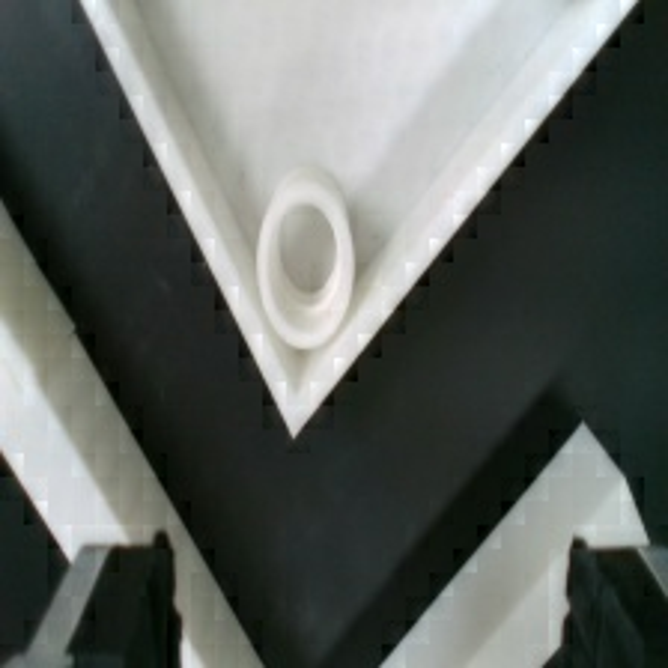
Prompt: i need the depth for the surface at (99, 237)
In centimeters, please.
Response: 18.1 cm

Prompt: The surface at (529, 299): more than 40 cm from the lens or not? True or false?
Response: false

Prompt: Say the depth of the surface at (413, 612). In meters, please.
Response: 0.210 m

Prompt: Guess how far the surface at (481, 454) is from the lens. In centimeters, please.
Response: 19.9 cm

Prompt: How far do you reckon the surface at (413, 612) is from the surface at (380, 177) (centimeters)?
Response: 11.0 cm

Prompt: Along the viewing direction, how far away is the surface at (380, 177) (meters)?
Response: 0.180 m

